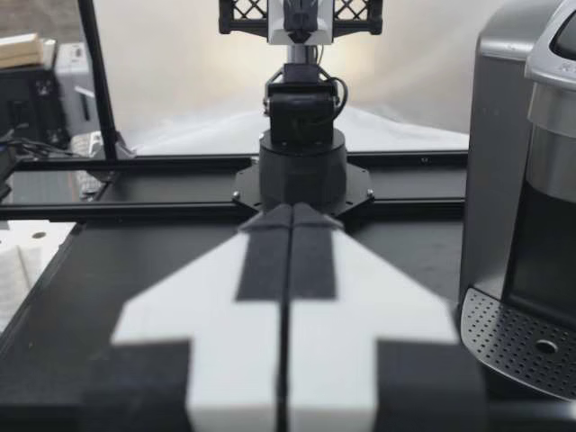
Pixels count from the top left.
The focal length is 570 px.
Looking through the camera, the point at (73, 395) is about 51.6 centimeters away.
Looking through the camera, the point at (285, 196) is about 74.6 centimeters away.
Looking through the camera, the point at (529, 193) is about 50.3 centimeters away.
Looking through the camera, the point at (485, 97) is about 49.7 centimeters away.
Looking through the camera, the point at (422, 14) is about 91.2 centimeters away.
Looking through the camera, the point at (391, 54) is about 96.7 centimeters away.
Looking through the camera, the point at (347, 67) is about 101.1 centimeters away.
